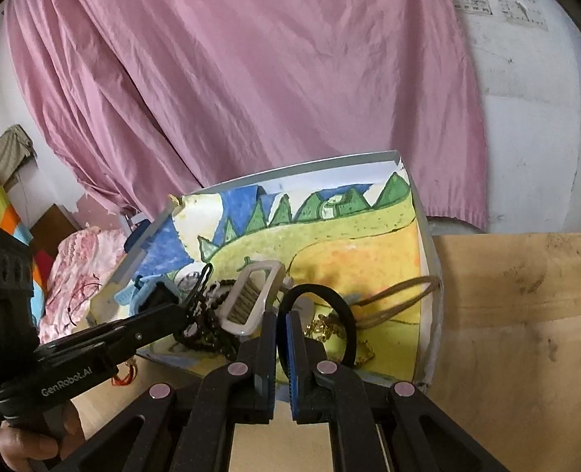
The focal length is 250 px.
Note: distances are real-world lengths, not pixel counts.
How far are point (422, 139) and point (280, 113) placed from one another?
409 mm

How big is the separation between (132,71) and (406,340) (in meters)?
0.91

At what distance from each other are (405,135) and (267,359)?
681mm

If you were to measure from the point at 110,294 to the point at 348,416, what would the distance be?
0.33 meters

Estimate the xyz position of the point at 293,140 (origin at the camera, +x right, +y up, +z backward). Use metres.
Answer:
(0.012, 0.289, -0.725)

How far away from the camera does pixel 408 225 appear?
191 millimetres

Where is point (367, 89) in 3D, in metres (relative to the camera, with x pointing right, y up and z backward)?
(0.193, 0.369, -0.529)

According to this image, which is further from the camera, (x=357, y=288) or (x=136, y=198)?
(x=136, y=198)

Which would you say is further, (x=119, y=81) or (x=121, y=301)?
(x=119, y=81)

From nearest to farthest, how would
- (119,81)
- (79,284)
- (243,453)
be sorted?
(243,453) < (119,81) < (79,284)

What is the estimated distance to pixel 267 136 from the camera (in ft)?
2.42

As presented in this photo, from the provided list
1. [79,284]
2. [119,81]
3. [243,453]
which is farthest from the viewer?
[79,284]

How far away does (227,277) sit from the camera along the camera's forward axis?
0.781ft

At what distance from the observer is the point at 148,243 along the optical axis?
0.33 metres

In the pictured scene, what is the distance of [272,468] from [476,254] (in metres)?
0.21

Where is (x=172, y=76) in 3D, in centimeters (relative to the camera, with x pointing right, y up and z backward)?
(-35.0, 50.0, -59.4)

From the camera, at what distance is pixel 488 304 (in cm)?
12.8

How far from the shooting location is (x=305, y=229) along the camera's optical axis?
0.832 feet

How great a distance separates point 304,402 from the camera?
0.06 metres

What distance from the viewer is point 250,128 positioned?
0.74 m

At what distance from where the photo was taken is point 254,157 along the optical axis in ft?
2.65

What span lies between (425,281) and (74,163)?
148.4cm

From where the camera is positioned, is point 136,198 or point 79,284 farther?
point 79,284
